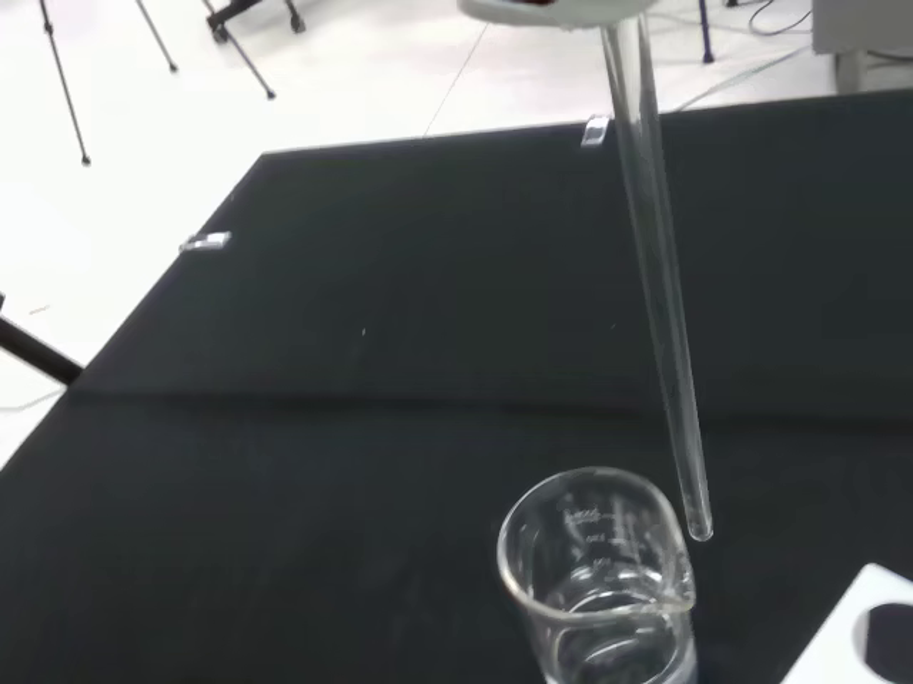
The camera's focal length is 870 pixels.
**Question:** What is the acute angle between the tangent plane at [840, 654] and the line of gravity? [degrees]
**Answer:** 89 degrees.

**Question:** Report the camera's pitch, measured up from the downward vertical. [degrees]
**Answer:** 51 degrees.

